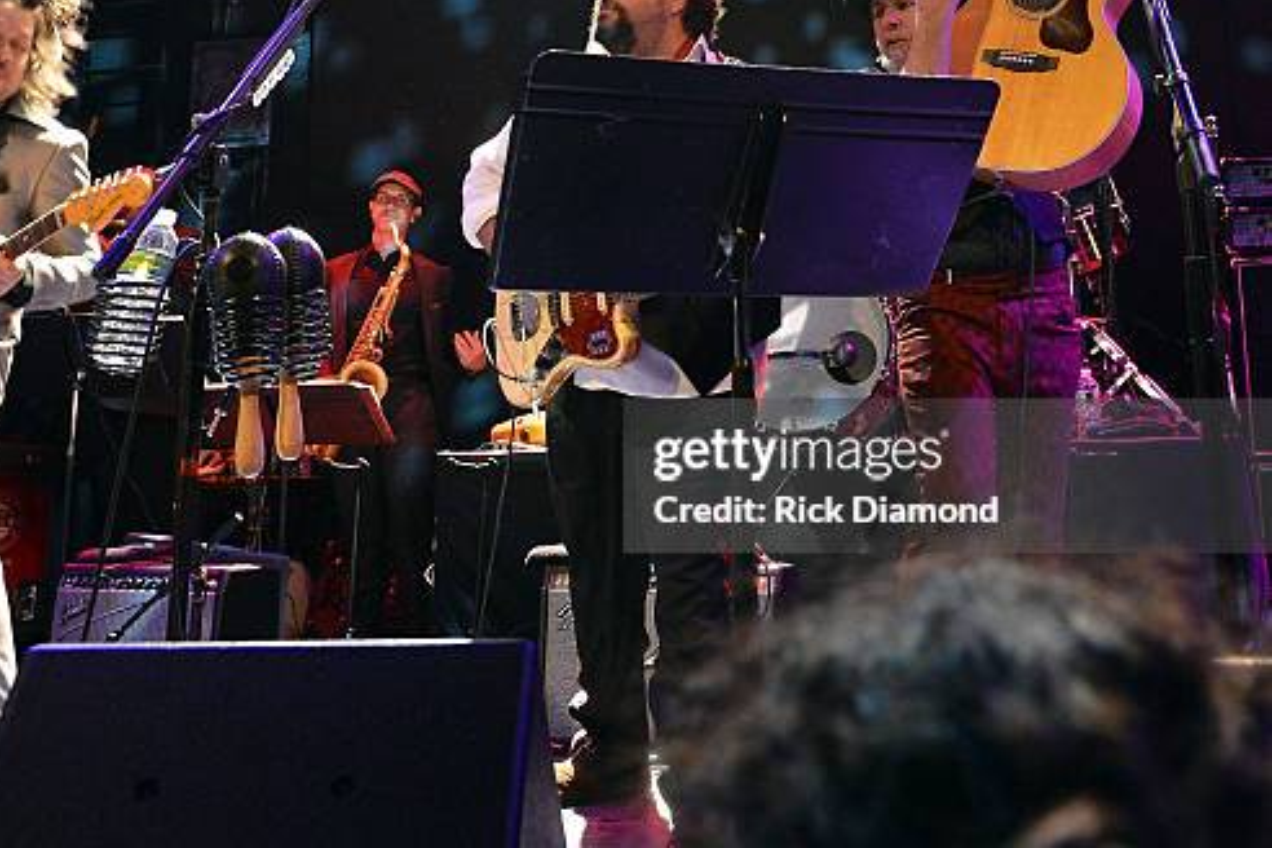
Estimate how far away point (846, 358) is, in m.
3.30
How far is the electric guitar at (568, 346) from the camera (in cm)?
339.3
